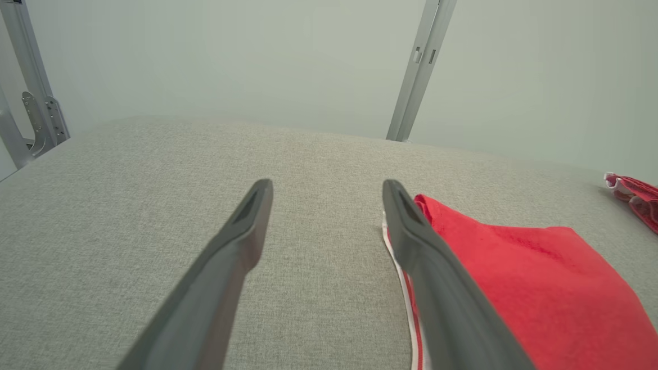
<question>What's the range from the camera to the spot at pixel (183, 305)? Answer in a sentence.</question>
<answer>I'd estimate 2.5 in.</answer>
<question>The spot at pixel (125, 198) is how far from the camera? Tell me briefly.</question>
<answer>About 10.2 in from the camera.</answer>
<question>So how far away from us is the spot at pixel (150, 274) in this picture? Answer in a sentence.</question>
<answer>It's about 8.0 in away.</answer>
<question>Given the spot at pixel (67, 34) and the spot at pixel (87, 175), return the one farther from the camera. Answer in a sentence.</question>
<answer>My answer is the spot at pixel (67, 34).</answer>
